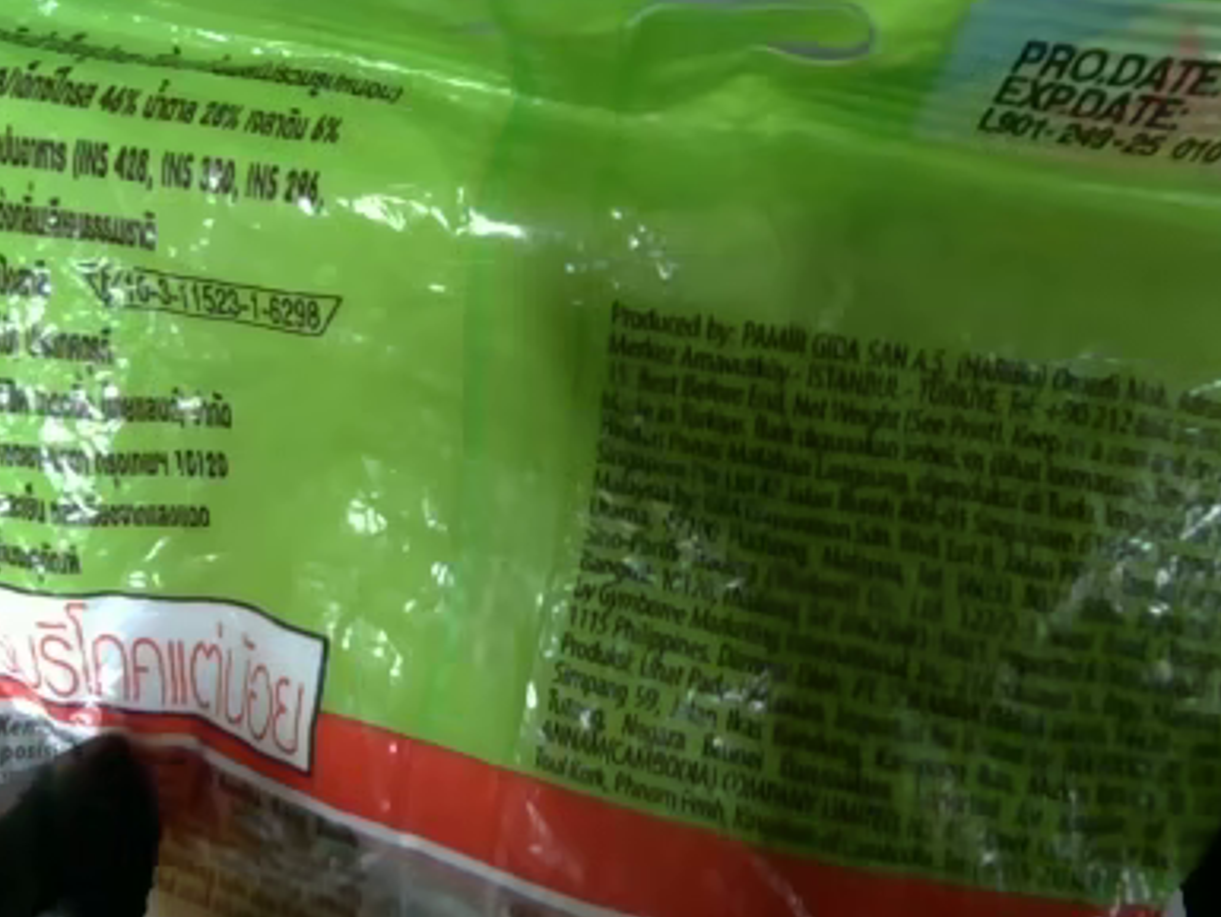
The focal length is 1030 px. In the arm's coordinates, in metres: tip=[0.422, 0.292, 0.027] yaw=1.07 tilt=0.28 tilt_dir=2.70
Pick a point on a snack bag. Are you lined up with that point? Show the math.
Snack bag: at (642, 598)
Where the gripper would land: (659, 788)
Offset right in the picture ≈ -0.002 m
Offset up in the picture ≈ 0.020 m
Picture right, in the arm's axes = (cos(yaw), sin(yaw)) = (cos(1.07), sin(1.07)) = (0.480, 0.877)
Picture up, in the arm's axes = (-sin(yaw), cos(yaw)) = (-0.877, 0.480)
Move = offset right × picture right + offset up × picture up = -0.002 × (0.480, 0.877) + 0.020 × (-0.877, 0.480) = (-0.018, 0.008) m
Goal = tip + move = (0.422, 0.292) + (-0.018, 0.008) = (0.404, 0.300) m
Length of the move = √((-0.018)² + 0.008²) = 0.01970 m
Lined up (within 0.02 m)? 0.01970 < 0.02, so yes
